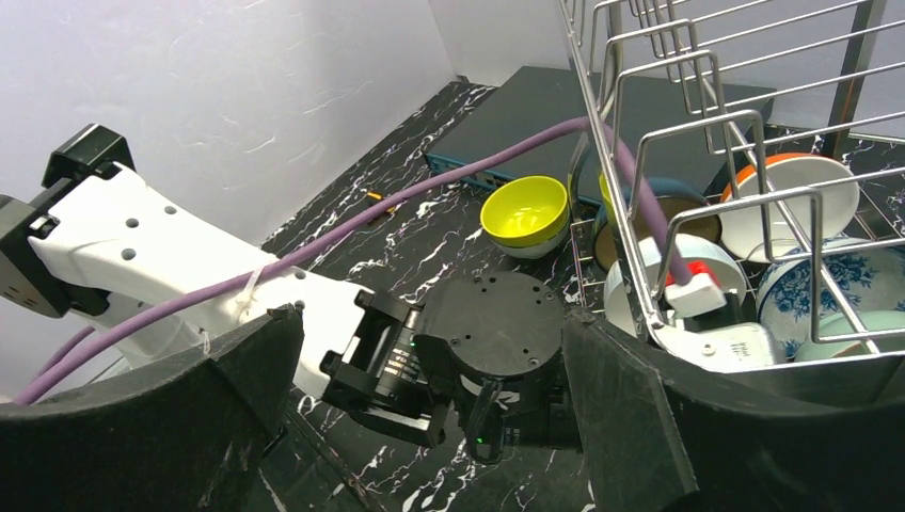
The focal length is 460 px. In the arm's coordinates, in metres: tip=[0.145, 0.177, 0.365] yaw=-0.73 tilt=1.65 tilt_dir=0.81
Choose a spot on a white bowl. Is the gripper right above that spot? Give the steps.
White bowl: at (699, 250)
Where the gripper would land: below the picture
Offset right in the picture ≈ 0.155 m
Offset up in the picture ≈ 0.182 m
Picture right, in the arm's axes = (cos(yaw), sin(yaw)) = (cos(-0.73), sin(-0.73)) = (0.745, -0.667)
Picture up, in the arm's axes = (-sin(yaw), cos(yaw)) = (0.667, 0.745)
Move = offset right × picture right + offset up × picture up = 0.155 × (0.745, -0.667) + 0.182 × (0.667, 0.745) = (0.237, 0.032) m
New position = tip + move = (0.145, 0.177) + (0.237, 0.032) = (0.382, 0.209) m
Distance to move = √(0.237² + 0.032²) = 0.239 m
Lined up (within 0.02 m)? 0.239 ≥ 0.02, so no
